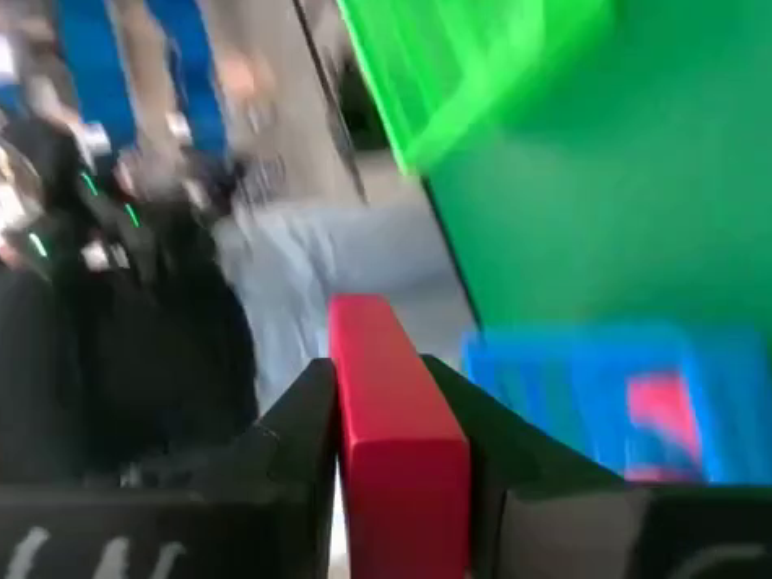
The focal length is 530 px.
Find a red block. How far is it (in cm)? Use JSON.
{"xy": [407, 451], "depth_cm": 6.5}
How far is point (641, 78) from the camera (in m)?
0.212
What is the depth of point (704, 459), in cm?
16.2
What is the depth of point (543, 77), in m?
0.252
